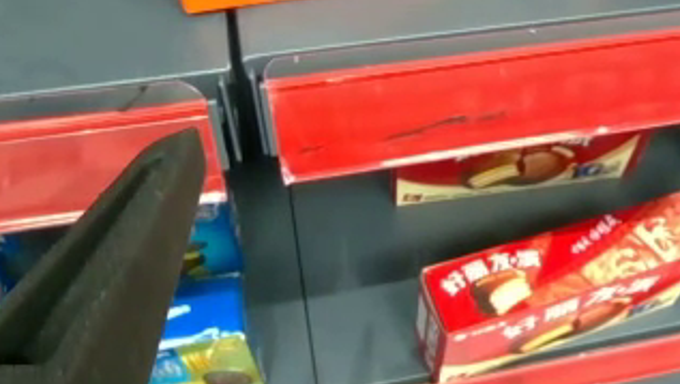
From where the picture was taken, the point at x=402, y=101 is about 10.1 inches away.
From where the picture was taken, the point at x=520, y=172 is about 25.8 inches away.
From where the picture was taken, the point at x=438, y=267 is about 20.9 inches away.
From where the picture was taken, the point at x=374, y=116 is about 10.2 inches away.
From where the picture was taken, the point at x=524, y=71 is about 10.1 inches away.
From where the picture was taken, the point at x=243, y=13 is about 10.4 inches away.
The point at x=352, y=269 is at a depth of 25.4 inches.
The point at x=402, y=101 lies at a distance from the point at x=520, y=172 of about 16.7 inches.
